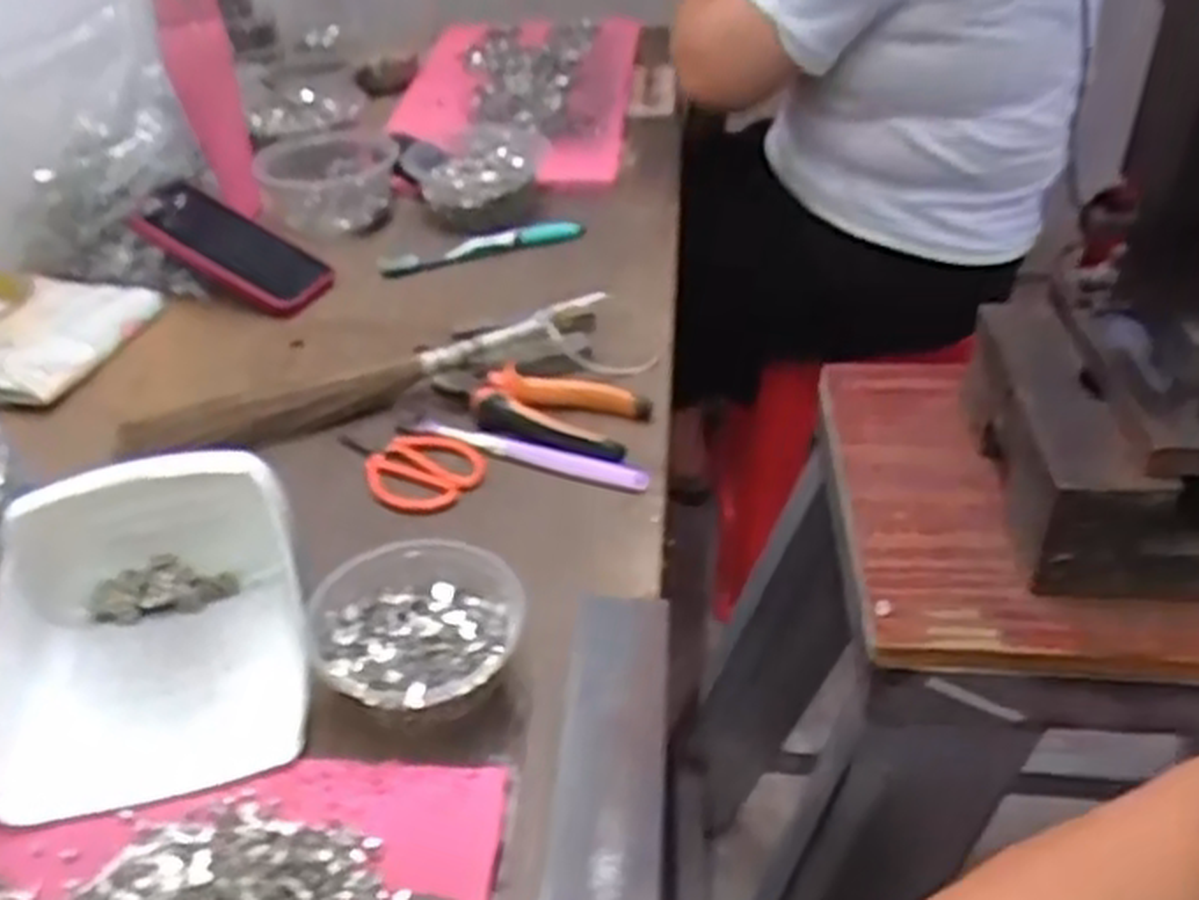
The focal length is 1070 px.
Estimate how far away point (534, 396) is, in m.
0.727
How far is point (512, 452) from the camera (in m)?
0.702
